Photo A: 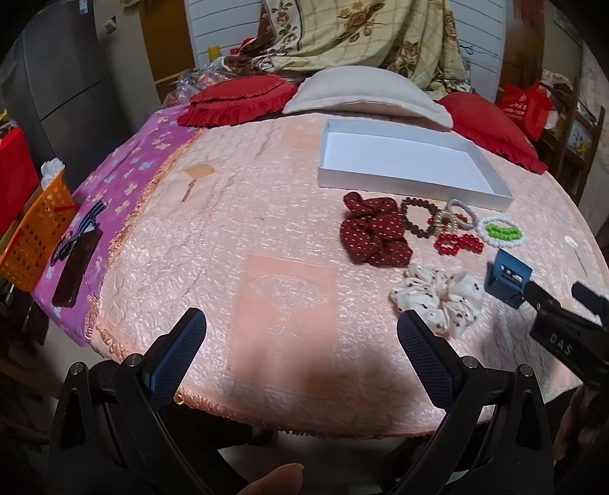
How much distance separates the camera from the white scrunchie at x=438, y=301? 17.7 cm
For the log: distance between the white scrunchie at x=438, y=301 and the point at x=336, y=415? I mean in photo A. 13.0 cm
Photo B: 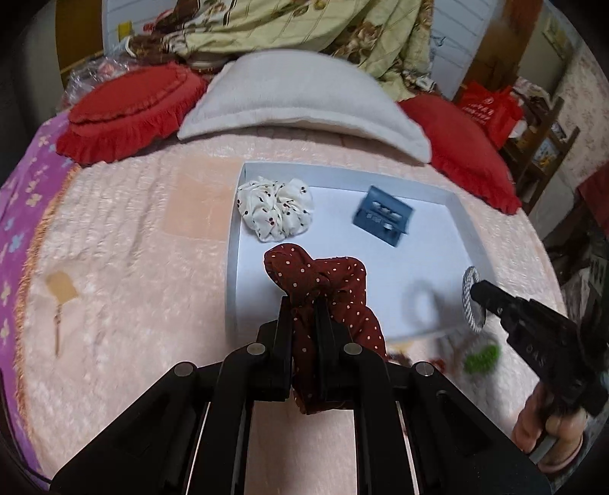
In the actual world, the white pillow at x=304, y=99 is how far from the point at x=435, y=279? 31.0 cm
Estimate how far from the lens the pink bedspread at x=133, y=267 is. 20.0 cm
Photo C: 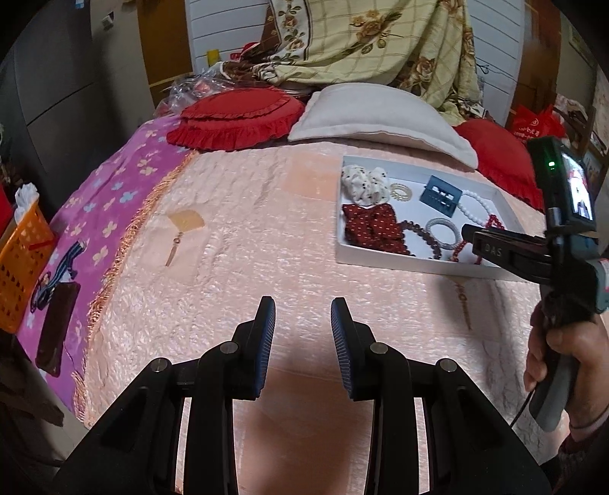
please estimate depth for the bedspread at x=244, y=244 29.2 cm
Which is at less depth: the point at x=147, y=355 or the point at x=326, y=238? the point at x=147, y=355
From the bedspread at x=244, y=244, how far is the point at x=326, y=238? 10.4 cm
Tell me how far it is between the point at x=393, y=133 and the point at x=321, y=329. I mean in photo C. 39.6 cm
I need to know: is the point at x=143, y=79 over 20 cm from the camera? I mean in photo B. yes
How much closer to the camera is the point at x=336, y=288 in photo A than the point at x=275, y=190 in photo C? 13.0 cm
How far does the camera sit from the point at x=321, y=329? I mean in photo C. 22.1 cm
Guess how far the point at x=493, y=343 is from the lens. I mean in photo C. 19.1 cm
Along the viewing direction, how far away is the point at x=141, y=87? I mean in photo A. 101.5 cm
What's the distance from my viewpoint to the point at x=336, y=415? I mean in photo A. 15.5 cm
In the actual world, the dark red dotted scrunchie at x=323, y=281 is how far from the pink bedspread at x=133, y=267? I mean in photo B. 20.3 cm
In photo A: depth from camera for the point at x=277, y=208 30.8 cm
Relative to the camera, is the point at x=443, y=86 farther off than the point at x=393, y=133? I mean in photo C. yes
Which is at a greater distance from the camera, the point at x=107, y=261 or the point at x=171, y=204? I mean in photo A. the point at x=171, y=204
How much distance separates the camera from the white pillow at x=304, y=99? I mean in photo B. 29.9 cm
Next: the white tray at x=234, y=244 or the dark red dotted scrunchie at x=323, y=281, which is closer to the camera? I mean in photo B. the dark red dotted scrunchie
